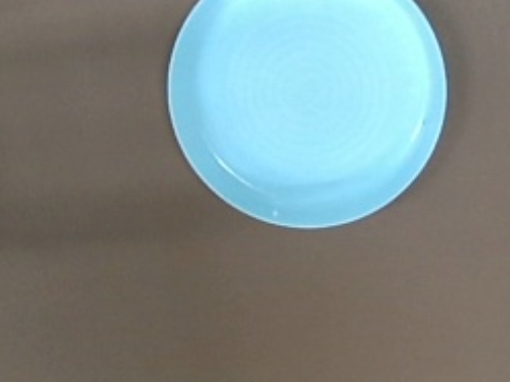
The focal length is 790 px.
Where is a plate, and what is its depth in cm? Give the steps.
Location: (305, 74)
Edge pixels: (169, 89), (445, 89)
Span in pixels = 445 - 169 = 276 px
True span ~ 18.4 cm
Depth = focal length * true span / span in pixels = 790 * 18.4 / 276 = 52.7 cm
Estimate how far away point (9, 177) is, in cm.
56.4
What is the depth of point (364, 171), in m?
0.55
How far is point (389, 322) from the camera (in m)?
0.59
